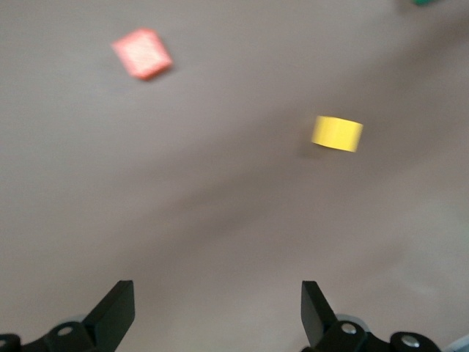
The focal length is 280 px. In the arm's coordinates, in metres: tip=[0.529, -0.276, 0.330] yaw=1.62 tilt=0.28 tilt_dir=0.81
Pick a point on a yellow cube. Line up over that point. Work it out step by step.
Yellow cube: pixel (334, 132)
Where the gripper would land: (191, 160)
Error right in the picture ≈ 0.240 m
Error up in the picture ≈ 0.044 m
Picture right, in the arm's axes = (cos(yaw), sin(yaw)) = (cos(1.62), sin(1.62)) = (-0.049, 0.999)
Picture up, in the arm's axes = (-sin(yaw), cos(yaw)) = (-0.999, -0.049)
Move = error right × picture right + error up × picture up = 0.240 × (-0.049, 0.999) + 0.044 × (-0.999, -0.049) = (-0.056, 0.238) m
New position = tip + move = (0.529, -0.276) + (-0.056, 0.238) = (0.473, -0.038) m
Length of the move = √((-0.056)² + 0.238²) = 0.244 m
Lined up before moving (within 0.02 m)? 0.244 ≥ 0.02, so no
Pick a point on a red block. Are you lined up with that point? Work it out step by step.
Red block: pixel (141, 50)
Where the gripper would land: (191, 160)
Error right in the picture ≈ -0.061 m
Error up in the picture ≈ 0.167 m
Picture right, in the arm's axes = (cos(yaw), sin(yaw)) = (cos(1.62), sin(1.62)) = (-0.049, 0.999)
Picture up, in the arm's axes = (-sin(yaw), cos(yaw)) = (-0.999, -0.049)
Move = error right × picture right + error up × picture up = -0.061 × (-0.049, 0.999) + 0.167 × (-0.999, -0.049) = (-0.164, -0.069) m
New position = tip + move = (0.529, -0.276) + (-0.164, -0.069) = (0.365, -0.345) m
Length of the move = √((-0.164)² + (-0.069)²) = 0.178 m
Lined up (within 0.02 m)? 0.178 ≥ 0.02, so no
